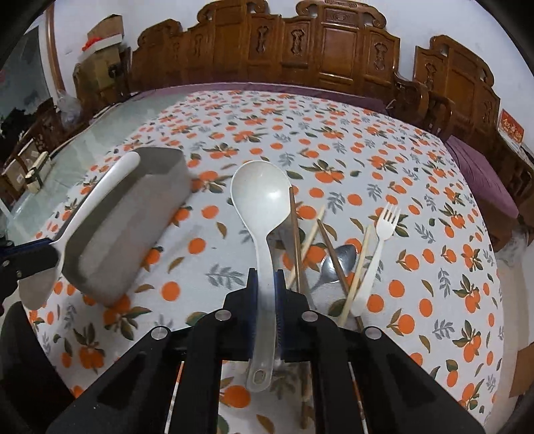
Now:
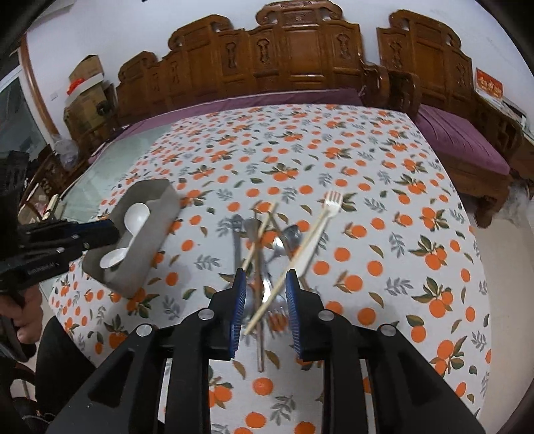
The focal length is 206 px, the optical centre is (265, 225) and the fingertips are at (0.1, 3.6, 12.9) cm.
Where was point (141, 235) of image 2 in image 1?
[135, 218]
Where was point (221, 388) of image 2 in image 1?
out of view
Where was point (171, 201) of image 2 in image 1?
[180, 180]
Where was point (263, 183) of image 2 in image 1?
[303, 181]
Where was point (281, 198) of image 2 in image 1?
[326, 204]
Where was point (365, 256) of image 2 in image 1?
[417, 293]
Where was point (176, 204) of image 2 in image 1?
[185, 186]
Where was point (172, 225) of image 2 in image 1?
[177, 212]
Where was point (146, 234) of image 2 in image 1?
[142, 219]
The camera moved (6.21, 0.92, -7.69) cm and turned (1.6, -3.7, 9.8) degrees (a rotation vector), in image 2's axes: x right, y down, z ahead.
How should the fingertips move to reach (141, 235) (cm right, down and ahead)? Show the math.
Match in image 1: (135, 218)
Lens distortion: too large to triangulate
Depth by eye ≈ 25.8 cm
Right of the camera ≈ -18.0 cm
Down from the camera ≈ 1.4 cm
Offset = (right, down, depth) - fingertips = (-18.0, 1.4, 25.8) - (0.1, 3.6, 12.9) = (-18.1, -2.2, 12.9) cm
If I closed now, would that point be between the fingertips? no
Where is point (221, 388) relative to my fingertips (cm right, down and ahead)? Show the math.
Match in image 1: out of view, so can't triangulate
Depth by eye ≈ 16.4 cm
Right of the camera ≈ -4.7 cm
Down from the camera ≈ 17.3 cm
Offset = (right, down, depth) - fingertips = (-4.7, 17.3, 16.4) - (0.1, 3.6, 12.9) = (-4.8, 13.7, 3.5) cm
If I closed now, would that point be between the fingertips? no
